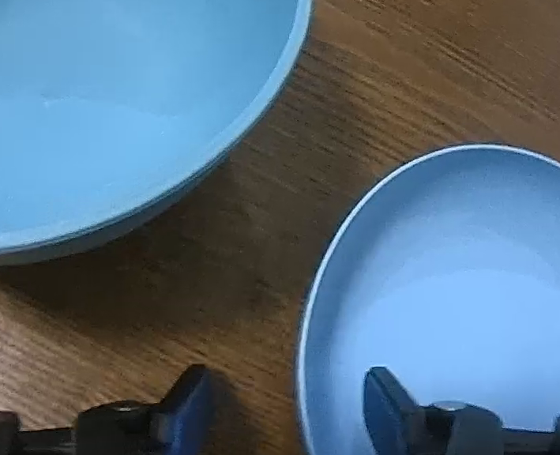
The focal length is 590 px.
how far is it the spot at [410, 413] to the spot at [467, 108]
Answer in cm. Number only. 14.2
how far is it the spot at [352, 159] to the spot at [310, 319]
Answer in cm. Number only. 6.5
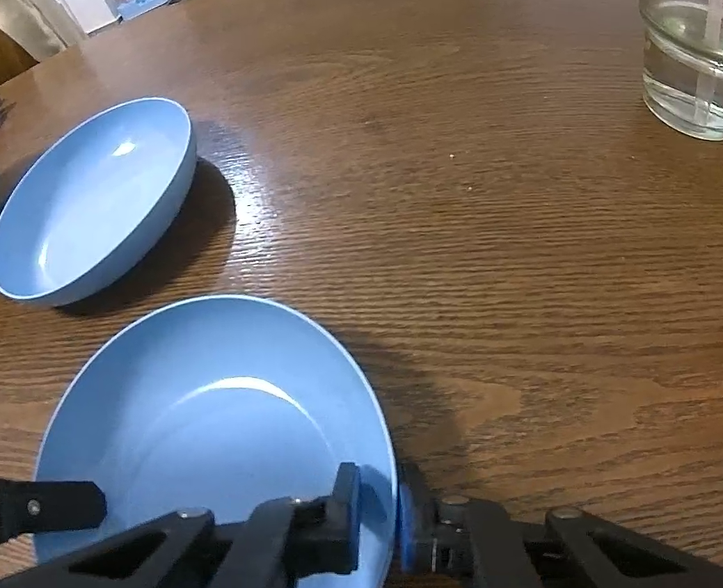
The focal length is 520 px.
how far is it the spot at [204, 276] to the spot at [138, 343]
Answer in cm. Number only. 6.0
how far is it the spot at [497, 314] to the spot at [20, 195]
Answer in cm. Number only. 28.7
